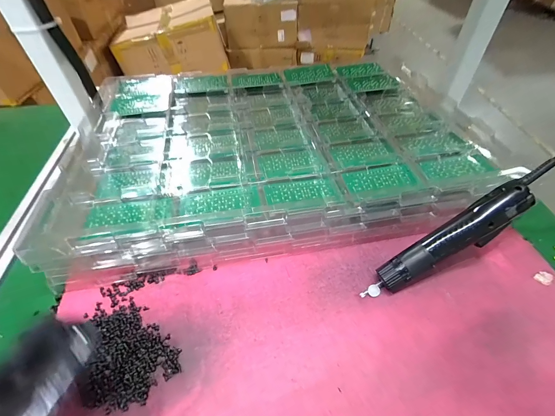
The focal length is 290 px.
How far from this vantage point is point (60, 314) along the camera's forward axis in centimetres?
34.6

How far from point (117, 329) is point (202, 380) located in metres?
0.12

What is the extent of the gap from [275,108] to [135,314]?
425 mm

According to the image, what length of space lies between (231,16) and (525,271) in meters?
2.28

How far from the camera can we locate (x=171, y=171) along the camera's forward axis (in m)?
0.43

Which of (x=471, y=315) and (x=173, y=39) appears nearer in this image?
(x=471, y=315)

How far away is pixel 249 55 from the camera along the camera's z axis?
2.19 metres

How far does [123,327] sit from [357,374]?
264 mm

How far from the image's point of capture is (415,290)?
14.38 inches

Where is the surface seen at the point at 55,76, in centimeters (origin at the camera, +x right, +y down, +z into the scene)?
(-37.5, -22.2, 49.1)

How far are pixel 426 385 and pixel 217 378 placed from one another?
215 millimetres

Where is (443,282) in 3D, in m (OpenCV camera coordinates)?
(0.211, 0.095, 0.369)

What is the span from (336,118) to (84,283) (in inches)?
18.73

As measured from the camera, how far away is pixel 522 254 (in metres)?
0.39

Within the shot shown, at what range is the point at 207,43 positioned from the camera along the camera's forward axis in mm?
1456

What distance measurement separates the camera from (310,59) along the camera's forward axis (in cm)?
224.9

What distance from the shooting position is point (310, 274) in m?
0.38

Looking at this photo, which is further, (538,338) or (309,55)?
(309,55)

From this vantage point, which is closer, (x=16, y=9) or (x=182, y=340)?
(x=182, y=340)

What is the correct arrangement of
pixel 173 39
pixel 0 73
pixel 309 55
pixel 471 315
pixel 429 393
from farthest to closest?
pixel 309 55 > pixel 173 39 > pixel 0 73 > pixel 471 315 > pixel 429 393

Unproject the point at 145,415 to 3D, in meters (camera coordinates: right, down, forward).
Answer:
(-0.129, 0.202, 0.283)

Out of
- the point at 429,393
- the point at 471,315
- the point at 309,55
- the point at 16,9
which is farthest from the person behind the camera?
the point at 309,55

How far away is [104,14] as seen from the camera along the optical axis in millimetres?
1429
